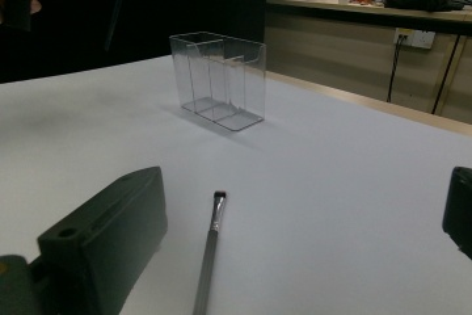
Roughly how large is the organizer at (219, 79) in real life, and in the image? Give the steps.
Physical size ≈ 13.2 cm
Opposite edges: (217, 34), (217, 125)
Size in the image = 125 − 34 = 91 px
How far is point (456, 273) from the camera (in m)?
0.197
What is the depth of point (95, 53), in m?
0.888
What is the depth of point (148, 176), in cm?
7.9
